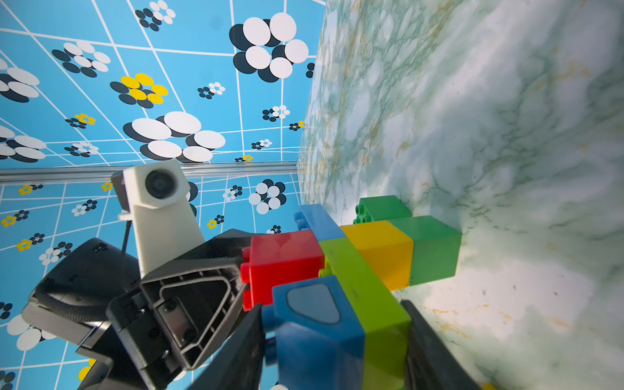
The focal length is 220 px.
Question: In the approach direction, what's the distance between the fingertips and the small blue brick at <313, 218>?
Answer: Roughly 7.1 cm.

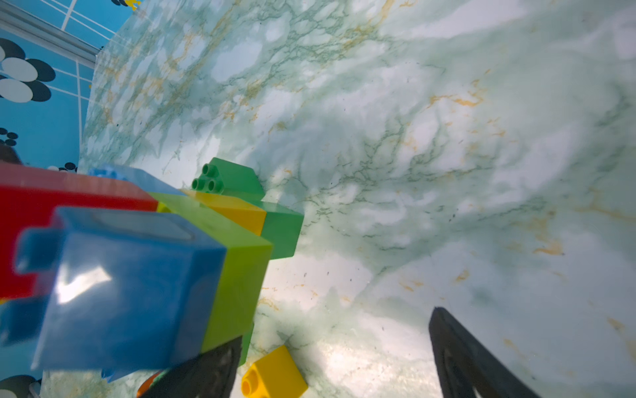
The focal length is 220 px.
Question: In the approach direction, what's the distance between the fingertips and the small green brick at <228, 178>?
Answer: Roughly 9.4 cm.

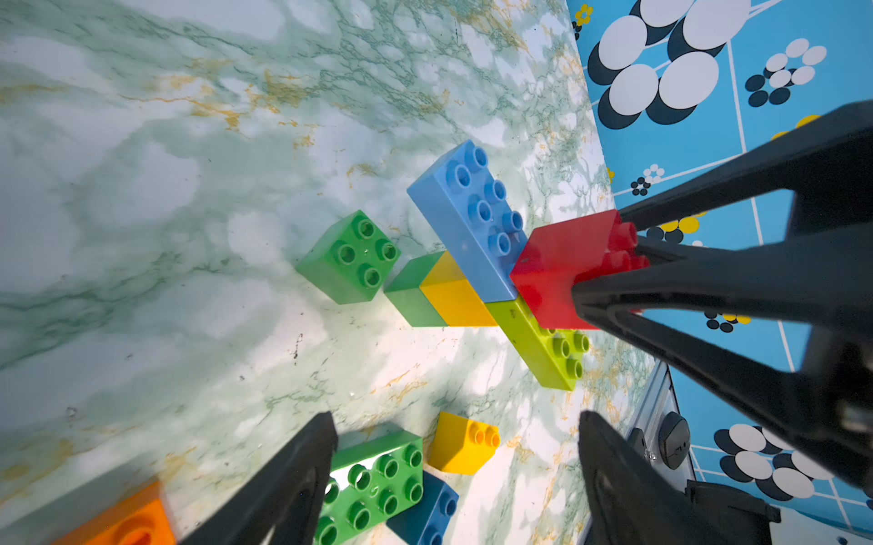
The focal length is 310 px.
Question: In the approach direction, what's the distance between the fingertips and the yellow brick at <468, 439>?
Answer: Roughly 6.1 cm.

